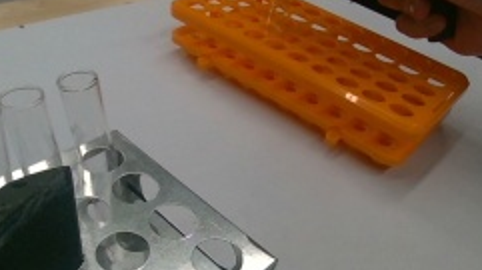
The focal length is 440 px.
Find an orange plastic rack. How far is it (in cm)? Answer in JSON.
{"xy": [345, 79], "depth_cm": 33.0}
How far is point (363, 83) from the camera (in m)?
0.326
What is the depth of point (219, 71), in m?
0.396
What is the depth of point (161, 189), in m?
0.181
